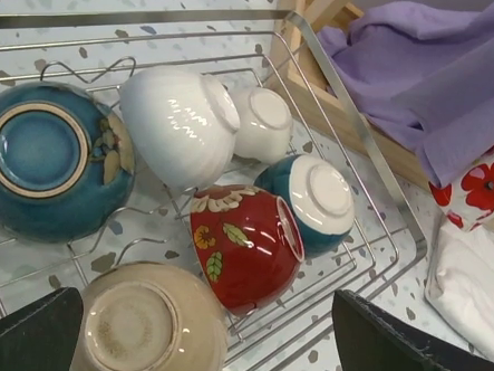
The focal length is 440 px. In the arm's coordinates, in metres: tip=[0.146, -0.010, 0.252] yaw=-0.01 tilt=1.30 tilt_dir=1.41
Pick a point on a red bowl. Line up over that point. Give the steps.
Red bowl: at (247, 235)
Going straight down, the gripper lands at: (97, 349)
Offset right in the image ≈ 0.097 m
Offset up in the image ≈ 0.088 m
Image right, in the arm's axes = (cos(yaw), sin(yaw)) = (cos(-0.01), sin(-0.01)) = (1.000, -0.010)
Image up, in the arm's axes = (-sin(yaw), cos(yaw)) = (0.010, 1.000)
Move = offset right × image right + offset up × image up = 0.097 × (1.000, -0.010) + 0.088 × (0.010, 1.000) = (0.098, 0.087) m
Target = tip + move = (0.146, -0.010) + (0.098, 0.087) = (0.244, 0.077) m
Length of the move = √(0.098² + 0.087²) = 0.131 m
Lined up already (within 0.02 m)? 0.131 ≥ 0.02, so no
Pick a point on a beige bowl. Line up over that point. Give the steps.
Beige bowl: at (149, 354)
Going straight down, the gripper lands at: (97, 349)
Offset right in the image ≈ 0.029 m
Offset up in the image ≈ -0.003 m
Image right, in the arm's axes = (cos(yaw), sin(yaw)) = (cos(-0.01), sin(-0.01)) = (1.000, -0.010)
Image up, in the arm's axes = (-sin(yaw), cos(yaw)) = (0.010, 1.000)
Move = offset right × image right + offset up × image up = 0.029 × (1.000, -0.010) + (-0.003) × (0.010, 1.000) = (0.029, -0.003) m
Target = tip + move = (0.146, -0.010) + (0.029, -0.003) = (0.175, -0.013) m
Length of the move = √(0.029² + (-0.003)²) = 0.029 m
Lined up already (within 0.02 m)? 0.029 ≥ 0.02, so no
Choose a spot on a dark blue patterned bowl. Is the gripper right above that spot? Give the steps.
Dark blue patterned bowl: at (48, 153)
Going straight down, the gripper lands at: (97, 349)
Offset right in the image ≈ -0.048 m
Offset up in the image ≈ 0.117 m
Image right, in the arm's axes = (cos(yaw), sin(yaw)) = (cos(-0.01), sin(-0.01)) = (1.000, -0.010)
Image up, in the arm's axes = (-sin(yaw), cos(yaw)) = (0.010, 1.000)
Move = offset right × image right + offset up × image up = -0.048 × (1.000, -0.010) + 0.117 × (0.010, 1.000) = (-0.047, 0.117) m
Target = tip + move = (0.146, -0.010) + (-0.047, 0.117) = (0.099, 0.107) m
Length of the move = √((-0.047)² + 0.117²) = 0.126 m
Lined up (within 0.02 m)? 0.126 ≥ 0.02, so no
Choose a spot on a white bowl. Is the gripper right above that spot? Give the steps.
White bowl: at (180, 115)
Going straight down, the gripper lands at: (97, 349)
Offset right in the image ≈ 0.039 m
Offset up in the image ≈ 0.179 m
Image right, in the arm's axes = (cos(yaw), sin(yaw)) = (cos(-0.01), sin(-0.01)) = (1.000, -0.010)
Image up, in the arm's axes = (-sin(yaw), cos(yaw)) = (0.010, 1.000)
Move = offset right × image right + offset up × image up = 0.039 × (1.000, -0.010) + 0.179 × (0.010, 1.000) = (0.041, 0.179) m
Target = tip + move = (0.146, -0.010) + (0.041, 0.179) = (0.187, 0.169) m
Length of the move = √(0.041² + 0.179²) = 0.184 m
Lined up (within 0.02 m)? 0.184 ≥ 0.02, so no
